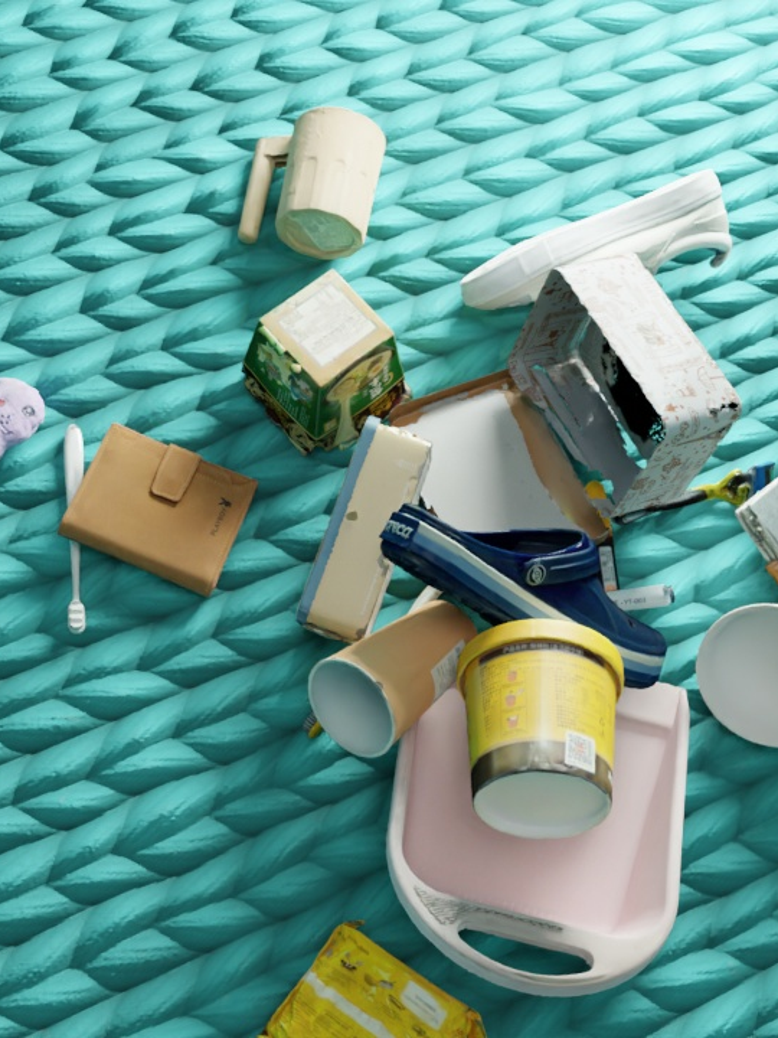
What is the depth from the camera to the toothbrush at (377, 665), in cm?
104.5
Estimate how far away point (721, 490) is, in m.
1.094
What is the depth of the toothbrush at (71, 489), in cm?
106.3
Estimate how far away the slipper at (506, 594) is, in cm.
97.5
